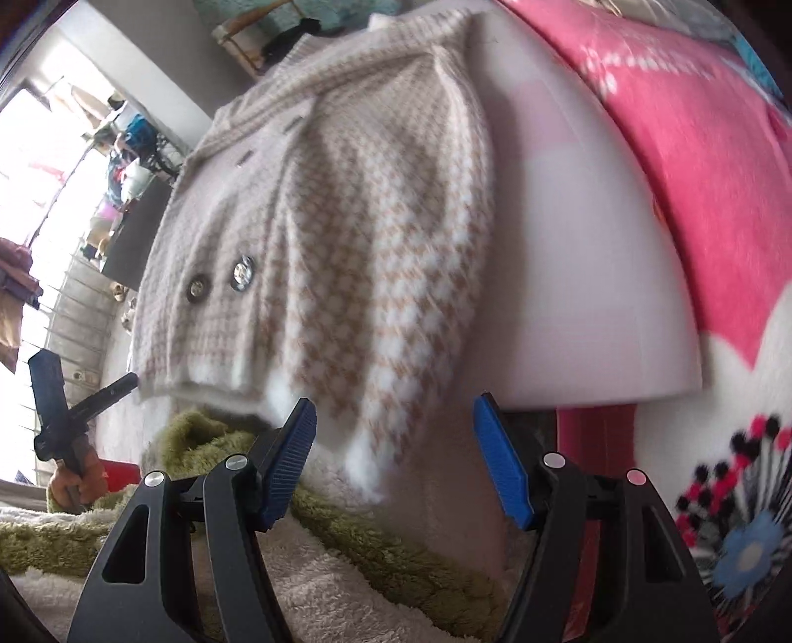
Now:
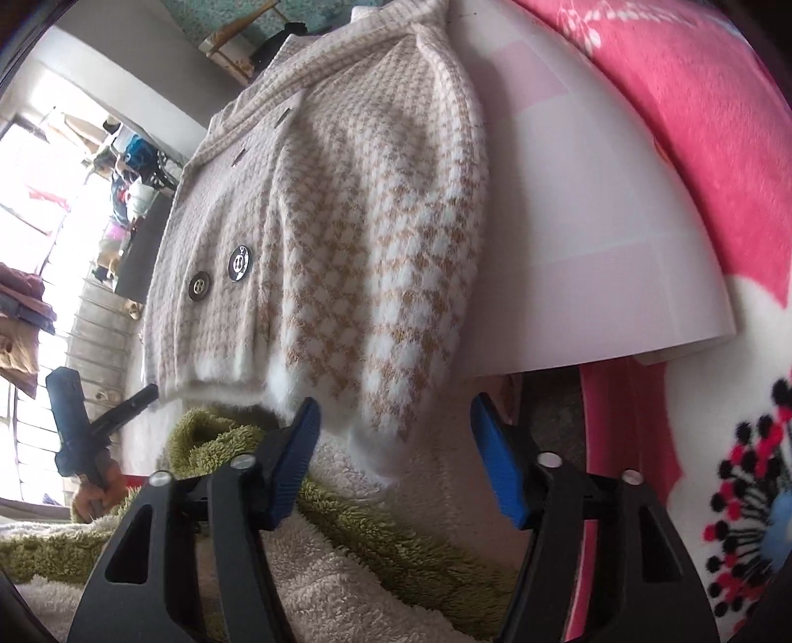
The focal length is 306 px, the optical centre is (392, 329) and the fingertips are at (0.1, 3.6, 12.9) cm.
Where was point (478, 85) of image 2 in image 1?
[493, 125]
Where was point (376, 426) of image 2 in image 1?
[374, 450]
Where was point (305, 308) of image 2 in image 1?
[311, 332]
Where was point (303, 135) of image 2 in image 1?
[313, 147]
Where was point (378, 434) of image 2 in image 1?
[376, 457]
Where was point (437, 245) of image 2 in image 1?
[441, 290]
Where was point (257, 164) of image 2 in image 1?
[264, 171]
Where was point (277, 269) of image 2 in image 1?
[281, 285]
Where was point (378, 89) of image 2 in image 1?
[392, 110]
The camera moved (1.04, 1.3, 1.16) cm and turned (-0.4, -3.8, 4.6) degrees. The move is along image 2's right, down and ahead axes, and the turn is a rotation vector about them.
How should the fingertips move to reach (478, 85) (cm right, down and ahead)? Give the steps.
Match in image 1: (493, 125)
Lens distortion: too large to triangulate
Estimated depth ≈ 13.8 cm
Right of the camera ≈ 5.3 cm
Down from the camera ≈ -15.1 cm
Offset = (right, down, depth) − fingertips = (5.3, -15.1, 13.8) − (0.1, 3.6, 12.9) = (5.2, -18.7, 0.9) cm
Between the fingers? no
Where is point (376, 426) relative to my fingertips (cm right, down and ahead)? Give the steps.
Match in image 1: (374, 450)
Lens distortion: small
Corrected for the turn = (374, 450) rotated by (0.4, 3.8, -4.6) degrees = (404, 448)
Disparity in x = 404 − 376 = 28 px
Pixels from centre = 404 − 392 = 12 px
Depth = (focal length × move right − pixels from centre × move ahead) ÷ disparity = (306 × 1.04 − 12 × 1.16) ÷ 28 = (318.24 − 13.92) ÷ 28 = 304.32 ÷ 28 = 10.9 cm
Right of the camera = (x − centre x) × depth ÷ focal length = (376 − 392) × 10.9 ÷ 306 = -0.6 cm
Down from the camera = (y − centre y) × depth ÷ focal length = (426 − 329) × 10.9 ÷ 306 = 3.5 cm
Offset = (right, down, depth) − fingertips = (-0.6, 3.5, 10.9) − (0.1, 3.6, 12.9) = (-0.7, -0.1, -2.0) cm
Between the fingers? yes
